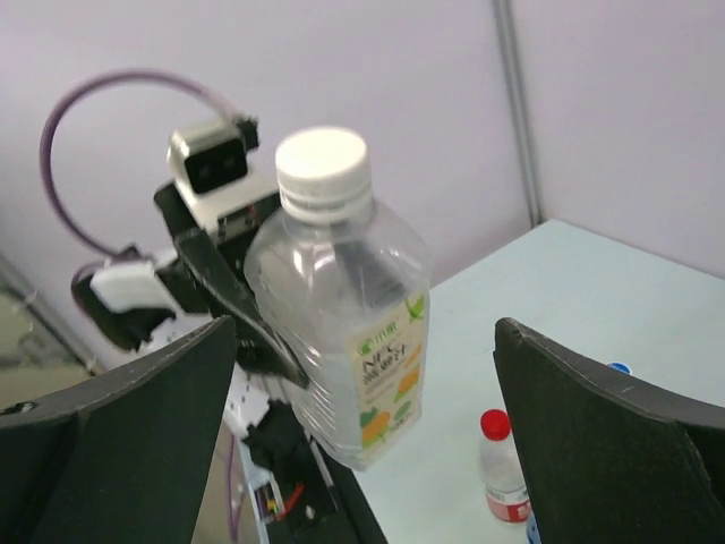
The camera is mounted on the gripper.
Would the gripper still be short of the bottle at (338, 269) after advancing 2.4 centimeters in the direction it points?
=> Yes
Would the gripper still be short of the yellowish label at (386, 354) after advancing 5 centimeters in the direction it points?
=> No
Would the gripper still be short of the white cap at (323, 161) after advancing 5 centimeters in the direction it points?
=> Yes
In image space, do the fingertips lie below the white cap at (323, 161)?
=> Yes
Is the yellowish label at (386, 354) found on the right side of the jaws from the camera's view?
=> Yes
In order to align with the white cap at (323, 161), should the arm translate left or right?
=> Left
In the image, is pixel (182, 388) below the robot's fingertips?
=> Yes
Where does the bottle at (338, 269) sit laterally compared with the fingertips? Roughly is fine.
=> 0.01 meters to the left
